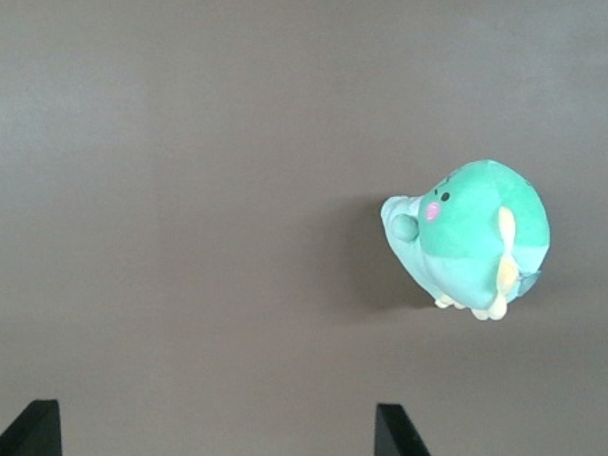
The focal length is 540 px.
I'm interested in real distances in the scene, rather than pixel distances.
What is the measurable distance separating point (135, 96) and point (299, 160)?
0.649 feet

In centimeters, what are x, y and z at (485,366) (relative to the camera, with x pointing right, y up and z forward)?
(20.9, -16.1, 64.1)

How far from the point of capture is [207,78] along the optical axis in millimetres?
586

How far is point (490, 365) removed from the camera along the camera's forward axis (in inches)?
25.25

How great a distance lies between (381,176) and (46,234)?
1.276 feet

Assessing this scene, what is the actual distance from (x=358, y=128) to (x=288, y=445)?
0.38 meters

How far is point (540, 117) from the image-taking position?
0.61 m

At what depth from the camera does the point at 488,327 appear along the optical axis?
0.64 meters

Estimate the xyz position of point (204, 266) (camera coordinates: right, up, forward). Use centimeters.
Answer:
(-11.5, -4.4, 61.0)

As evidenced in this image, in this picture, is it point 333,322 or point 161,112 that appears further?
point 333,322

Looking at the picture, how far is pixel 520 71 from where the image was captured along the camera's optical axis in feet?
1.99

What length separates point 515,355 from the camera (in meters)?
0.64

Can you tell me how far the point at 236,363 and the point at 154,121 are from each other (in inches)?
11.59

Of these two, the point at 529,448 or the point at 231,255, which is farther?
the point at 529,448

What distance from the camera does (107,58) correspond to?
577 millimetres

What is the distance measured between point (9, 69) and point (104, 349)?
33.9 cm

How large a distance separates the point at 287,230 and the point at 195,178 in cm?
11.9

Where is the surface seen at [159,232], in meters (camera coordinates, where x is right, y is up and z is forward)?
(-0.165, -0.005, 0.602)

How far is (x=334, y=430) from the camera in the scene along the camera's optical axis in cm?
64.1

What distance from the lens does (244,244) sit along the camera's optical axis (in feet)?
2.00

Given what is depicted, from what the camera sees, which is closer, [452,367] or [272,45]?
[272,45]
